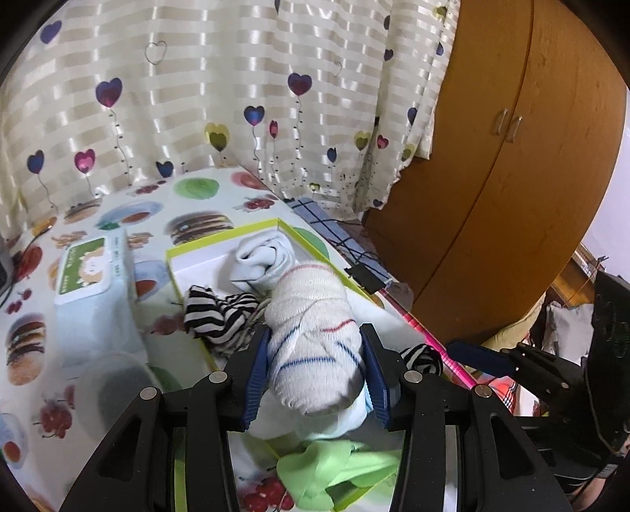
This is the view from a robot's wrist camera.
Question: what is distance of the surface at (285,473) to the camera
Answer: 0.10 m

Question: How much farther from the viewer is the surface at (291,115) than the surface at (221,422)?
Answer: 0.49 m

Question: What distance separates the surface at (492,248) from the camera?
Answer: 0.66 m

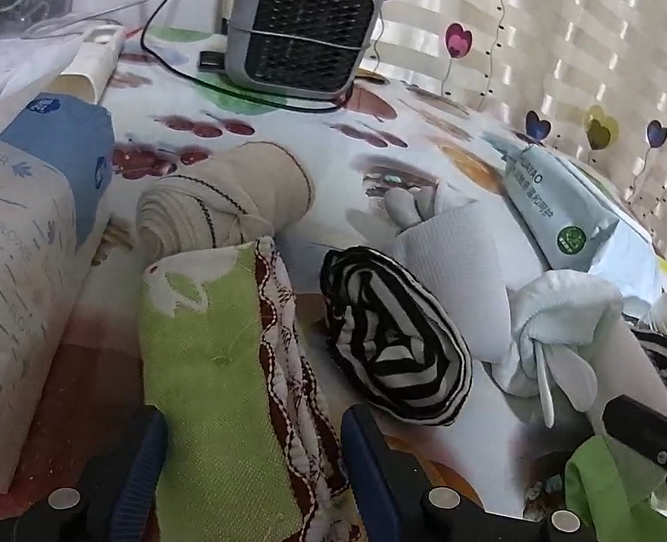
Question: what is distance of the surface at (410,370) to the camera
Answer: 0.15 m

Question: How much farther from the viewer is the surface at (495,368) than the surface at (264,461)?
Answer: 0.10 m

Question: What distance separates the surface at (407,287) from the camera?
Answer: 0.16 m

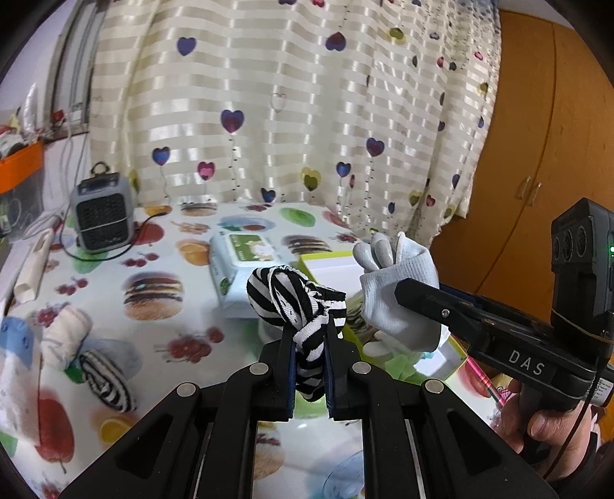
Question: what is distance of the surface at (128,158) to the camera
Answer: 0.41 m

Question: How much farther from the viewer is the surface at (343,105) than the surface at (339,441)?
Answer: 0.34 m

Question: What distance separates the surface at (206,434) from the camera?
Answer: 0.06 m

